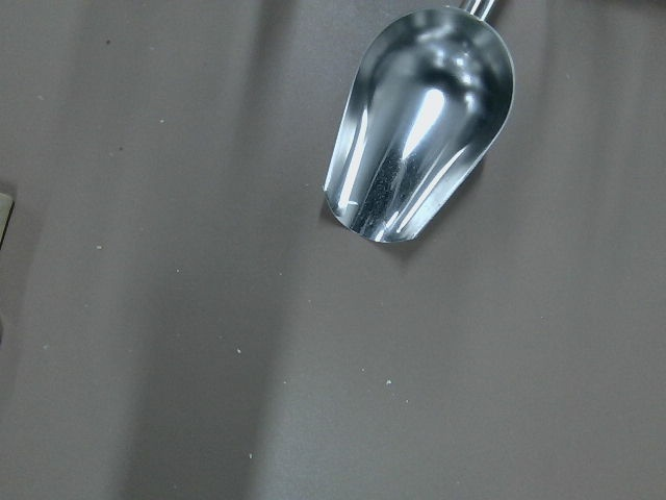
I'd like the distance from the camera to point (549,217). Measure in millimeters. 334
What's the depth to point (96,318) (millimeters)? 325
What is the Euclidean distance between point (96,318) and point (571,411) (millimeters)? 328
